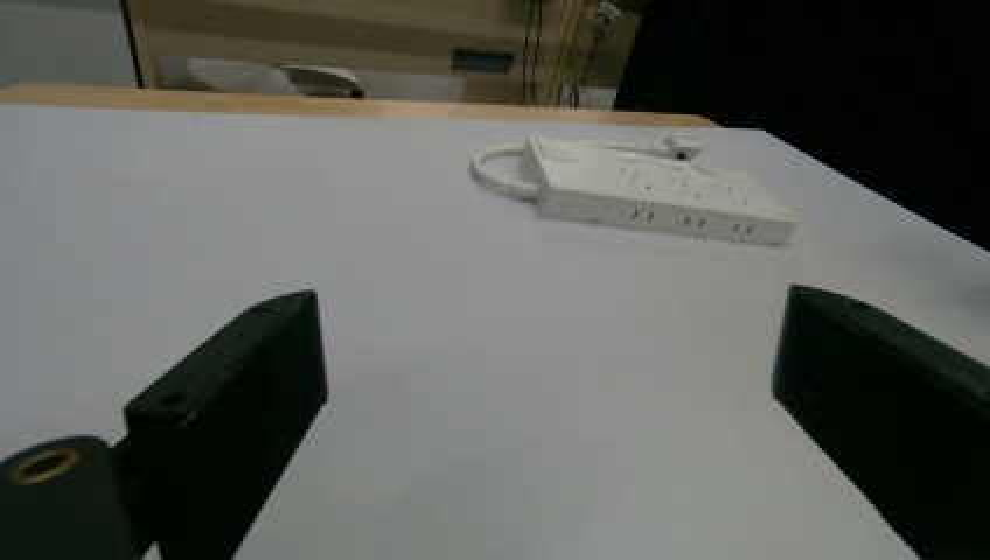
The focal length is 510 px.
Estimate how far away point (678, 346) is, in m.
0.282
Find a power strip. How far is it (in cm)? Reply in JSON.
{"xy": [605, 185], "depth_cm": 37.2}
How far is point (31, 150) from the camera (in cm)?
29.0
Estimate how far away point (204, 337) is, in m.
0.215
